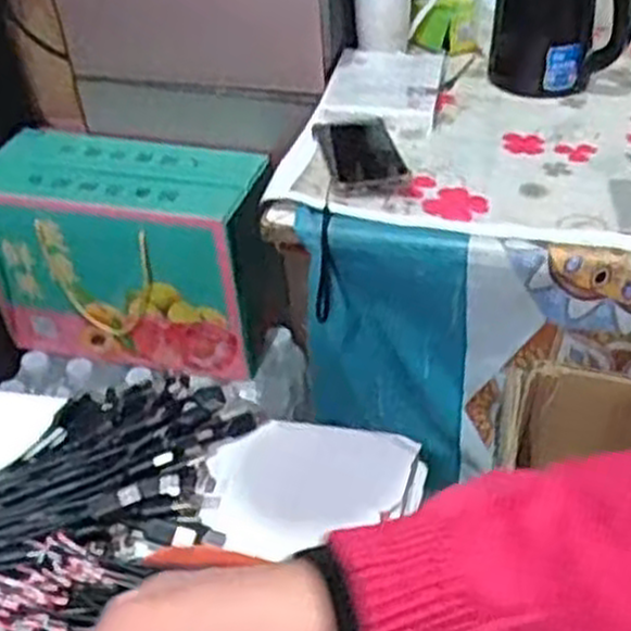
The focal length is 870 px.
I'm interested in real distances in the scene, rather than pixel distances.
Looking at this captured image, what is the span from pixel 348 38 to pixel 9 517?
77.4 cm

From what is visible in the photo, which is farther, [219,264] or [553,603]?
[219,264]

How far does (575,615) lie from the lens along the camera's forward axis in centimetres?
31.6

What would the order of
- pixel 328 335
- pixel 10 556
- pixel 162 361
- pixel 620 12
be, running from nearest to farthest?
pixel 10 556, pixel 328 335, pixel 620 12, pixel 162 361

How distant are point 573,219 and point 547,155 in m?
0.141

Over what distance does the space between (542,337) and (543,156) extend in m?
0.216

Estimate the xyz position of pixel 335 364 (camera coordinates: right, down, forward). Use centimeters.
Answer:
(2.4, 5.5, 96.5)

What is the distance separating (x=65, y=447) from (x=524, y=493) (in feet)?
1.259

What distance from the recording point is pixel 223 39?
1.071 meters

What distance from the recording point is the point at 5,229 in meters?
1.091

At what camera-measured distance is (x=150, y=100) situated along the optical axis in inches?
45.05

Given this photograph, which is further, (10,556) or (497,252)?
(497,252)

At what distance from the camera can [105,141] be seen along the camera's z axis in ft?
3.701

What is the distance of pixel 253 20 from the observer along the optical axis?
41.18 inches

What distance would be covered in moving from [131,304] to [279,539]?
589mm

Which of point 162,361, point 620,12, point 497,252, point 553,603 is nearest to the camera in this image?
point 553,603

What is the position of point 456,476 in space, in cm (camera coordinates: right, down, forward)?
(16.9, 19.2, 101.6)

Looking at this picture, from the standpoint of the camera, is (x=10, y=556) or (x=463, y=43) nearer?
(x=10, y=556)

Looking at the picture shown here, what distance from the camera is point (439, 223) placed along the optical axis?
852 mm

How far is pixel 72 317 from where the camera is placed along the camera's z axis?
1.160m

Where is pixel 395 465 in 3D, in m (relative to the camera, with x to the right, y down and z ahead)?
(0.058, 0.107, 0.612)

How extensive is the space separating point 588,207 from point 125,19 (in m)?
0.582

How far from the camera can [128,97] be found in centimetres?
114.6
